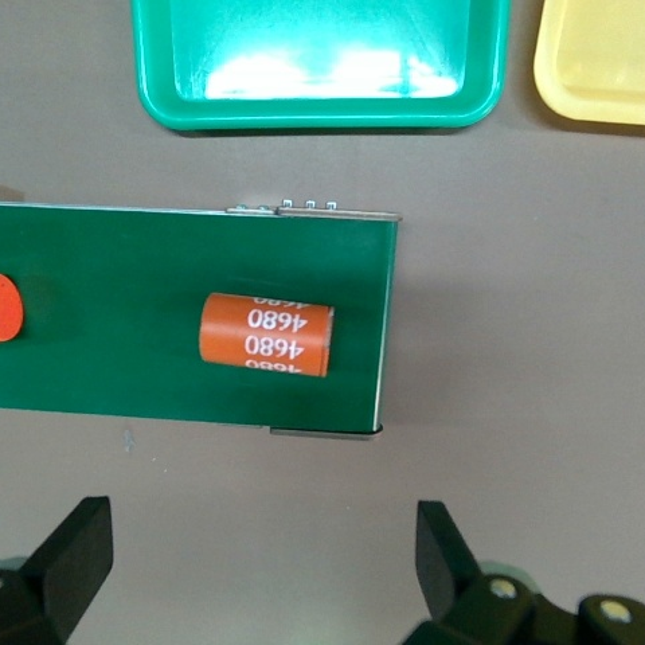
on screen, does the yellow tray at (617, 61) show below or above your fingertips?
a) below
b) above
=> b
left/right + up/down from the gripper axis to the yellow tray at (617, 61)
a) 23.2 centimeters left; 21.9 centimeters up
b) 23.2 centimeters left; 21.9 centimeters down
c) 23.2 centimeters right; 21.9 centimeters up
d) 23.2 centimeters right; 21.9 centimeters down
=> c
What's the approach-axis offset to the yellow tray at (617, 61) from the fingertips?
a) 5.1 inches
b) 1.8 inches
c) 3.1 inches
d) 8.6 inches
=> d
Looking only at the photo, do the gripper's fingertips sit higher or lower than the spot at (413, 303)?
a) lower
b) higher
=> a
